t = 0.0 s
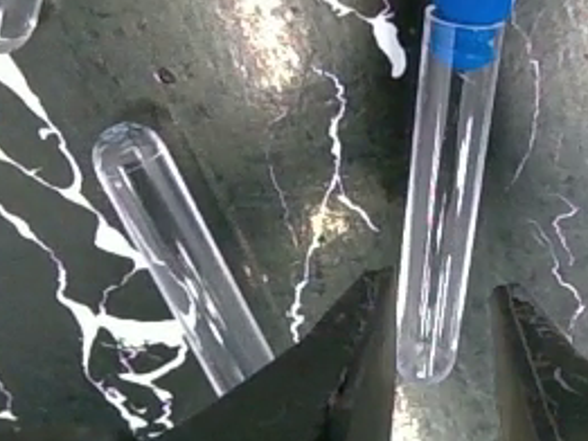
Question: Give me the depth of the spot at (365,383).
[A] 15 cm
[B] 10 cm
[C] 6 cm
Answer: B

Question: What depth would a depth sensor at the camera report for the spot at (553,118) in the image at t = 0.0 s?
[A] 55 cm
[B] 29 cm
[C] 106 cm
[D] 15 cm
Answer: D

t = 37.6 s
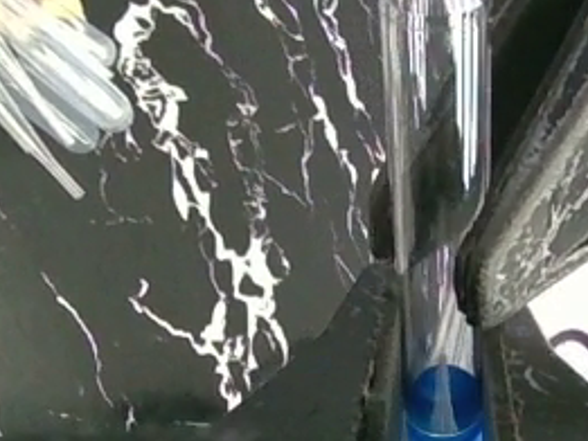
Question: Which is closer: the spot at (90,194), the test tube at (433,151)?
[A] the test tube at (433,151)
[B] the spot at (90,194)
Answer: A

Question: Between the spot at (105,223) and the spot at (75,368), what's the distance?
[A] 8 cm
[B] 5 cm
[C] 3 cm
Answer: B

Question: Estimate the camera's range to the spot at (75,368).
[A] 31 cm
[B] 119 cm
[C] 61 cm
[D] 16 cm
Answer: A

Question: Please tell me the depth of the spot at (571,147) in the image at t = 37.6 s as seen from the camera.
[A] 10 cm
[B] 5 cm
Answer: A

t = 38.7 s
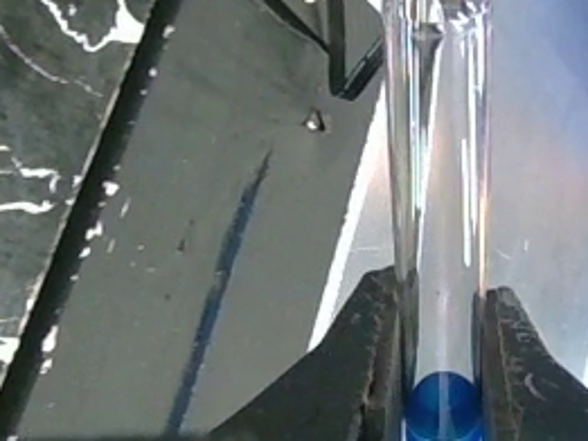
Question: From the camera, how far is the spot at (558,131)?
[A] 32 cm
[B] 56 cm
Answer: B

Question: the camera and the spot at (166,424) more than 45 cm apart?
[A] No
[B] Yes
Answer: A

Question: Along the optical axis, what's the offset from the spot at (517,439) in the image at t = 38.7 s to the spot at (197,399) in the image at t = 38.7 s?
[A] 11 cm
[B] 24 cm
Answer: B

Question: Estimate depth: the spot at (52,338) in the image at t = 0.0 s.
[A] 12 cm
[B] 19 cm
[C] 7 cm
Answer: B

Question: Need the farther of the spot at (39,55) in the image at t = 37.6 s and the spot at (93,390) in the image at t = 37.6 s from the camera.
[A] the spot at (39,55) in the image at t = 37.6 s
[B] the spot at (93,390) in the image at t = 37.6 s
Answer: B

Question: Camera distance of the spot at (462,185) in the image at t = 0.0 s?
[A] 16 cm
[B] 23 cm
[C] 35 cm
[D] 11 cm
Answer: A

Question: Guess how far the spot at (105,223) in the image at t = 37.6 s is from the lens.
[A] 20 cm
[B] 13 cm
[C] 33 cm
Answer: C

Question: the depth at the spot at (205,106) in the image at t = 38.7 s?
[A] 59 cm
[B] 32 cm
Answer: B

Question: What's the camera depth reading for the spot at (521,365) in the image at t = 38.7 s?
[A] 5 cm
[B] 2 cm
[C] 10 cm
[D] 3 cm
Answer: C

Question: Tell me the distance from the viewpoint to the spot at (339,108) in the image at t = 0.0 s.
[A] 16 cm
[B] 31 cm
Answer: A

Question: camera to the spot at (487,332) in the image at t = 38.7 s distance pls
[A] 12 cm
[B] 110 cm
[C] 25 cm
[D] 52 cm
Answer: A

